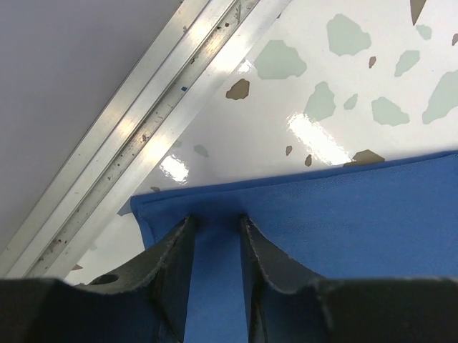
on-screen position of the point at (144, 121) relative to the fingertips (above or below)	above
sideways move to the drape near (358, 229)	right by 74 mm
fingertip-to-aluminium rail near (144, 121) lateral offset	left by 39 mm
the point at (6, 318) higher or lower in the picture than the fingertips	lower
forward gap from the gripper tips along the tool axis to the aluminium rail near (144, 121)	38 mm
